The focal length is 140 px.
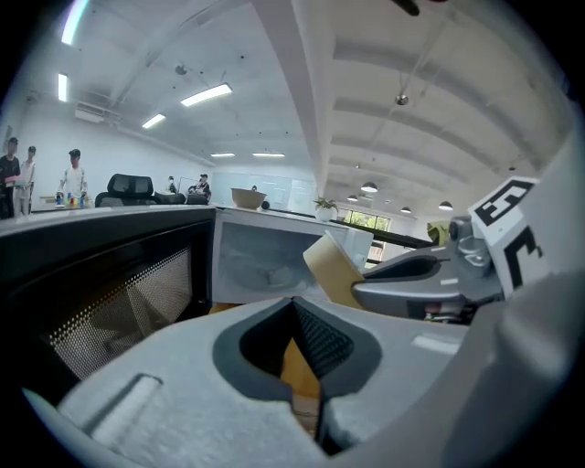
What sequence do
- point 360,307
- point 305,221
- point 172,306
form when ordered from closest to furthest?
point 360,307, point 172,306, point 305,221

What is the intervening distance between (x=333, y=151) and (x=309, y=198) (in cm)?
205.7

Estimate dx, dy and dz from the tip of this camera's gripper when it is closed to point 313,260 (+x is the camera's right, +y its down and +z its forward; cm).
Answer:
(1.8, -1.9, 4.7)

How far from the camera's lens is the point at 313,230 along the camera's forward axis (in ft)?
1.11

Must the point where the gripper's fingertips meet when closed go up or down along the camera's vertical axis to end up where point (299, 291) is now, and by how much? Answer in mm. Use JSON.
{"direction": "down", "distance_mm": 125}

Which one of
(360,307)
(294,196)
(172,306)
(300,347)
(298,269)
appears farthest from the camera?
(294,196)

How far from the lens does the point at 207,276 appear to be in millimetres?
254

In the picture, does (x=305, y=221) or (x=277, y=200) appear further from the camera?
(x=277, y=200)

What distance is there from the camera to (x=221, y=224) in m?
0.27

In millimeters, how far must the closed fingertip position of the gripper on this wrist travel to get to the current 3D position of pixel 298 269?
280

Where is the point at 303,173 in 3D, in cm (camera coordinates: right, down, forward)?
(47.1, -236.6, 541.2)

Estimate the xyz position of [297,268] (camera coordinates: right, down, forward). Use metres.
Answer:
(0.017, 0.107, 0.382)

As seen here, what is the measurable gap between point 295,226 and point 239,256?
0.15m

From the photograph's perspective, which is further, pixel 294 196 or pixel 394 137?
pixel 294 196

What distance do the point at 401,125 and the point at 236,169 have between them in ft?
19.74

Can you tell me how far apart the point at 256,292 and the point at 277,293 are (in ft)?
0.19

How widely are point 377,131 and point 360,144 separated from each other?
0.86 meters

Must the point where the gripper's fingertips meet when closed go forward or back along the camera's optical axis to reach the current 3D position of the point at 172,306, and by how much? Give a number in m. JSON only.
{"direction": "forward", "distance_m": 0.038}

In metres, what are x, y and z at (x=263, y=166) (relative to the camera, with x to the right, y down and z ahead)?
(-1.178, -2.710, 5.477)

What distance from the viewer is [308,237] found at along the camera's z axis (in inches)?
14.39

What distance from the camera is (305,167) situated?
5.37 metres

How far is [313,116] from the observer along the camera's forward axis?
128.5 cm

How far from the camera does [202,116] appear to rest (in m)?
2.98

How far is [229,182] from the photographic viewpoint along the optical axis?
5.50 metres

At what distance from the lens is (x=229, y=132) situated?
13.171ft

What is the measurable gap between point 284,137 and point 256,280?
16.726 ft

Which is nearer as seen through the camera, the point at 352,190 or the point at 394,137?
the point at 394,137
